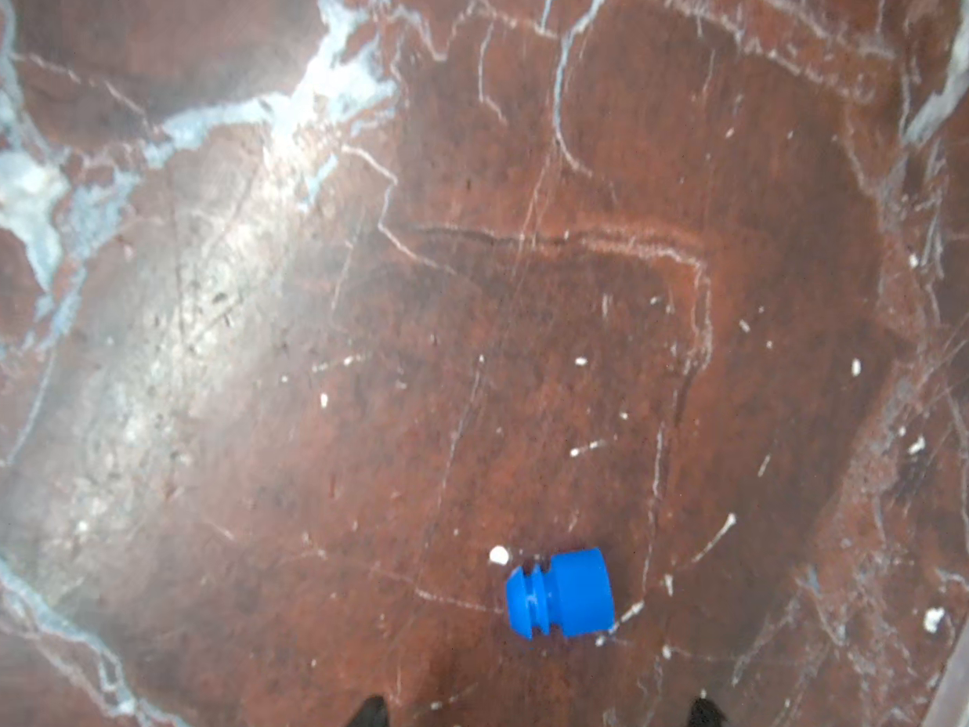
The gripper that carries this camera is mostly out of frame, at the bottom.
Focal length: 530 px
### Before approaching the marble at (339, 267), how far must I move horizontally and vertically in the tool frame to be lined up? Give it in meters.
0.042 m to the left and 0.065 m up.

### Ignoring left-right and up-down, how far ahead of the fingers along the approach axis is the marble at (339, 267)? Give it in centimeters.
4.9 cm.

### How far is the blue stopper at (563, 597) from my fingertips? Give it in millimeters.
23 mm.

